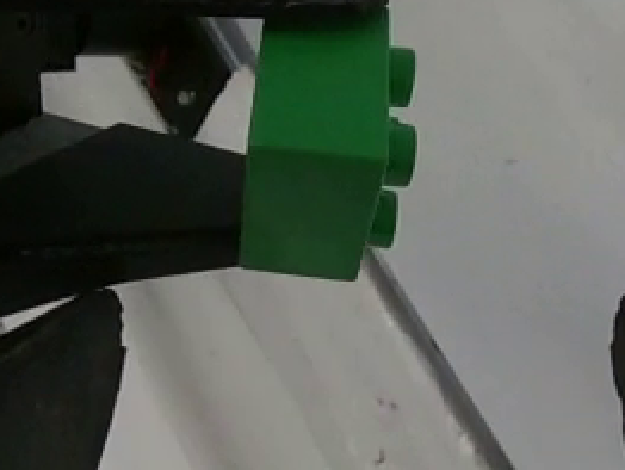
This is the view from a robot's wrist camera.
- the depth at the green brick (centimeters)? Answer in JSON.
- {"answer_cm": 12.7}
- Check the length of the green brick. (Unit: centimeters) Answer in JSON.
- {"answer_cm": 3.8}
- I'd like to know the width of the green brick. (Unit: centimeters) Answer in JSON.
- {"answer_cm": 2.3}
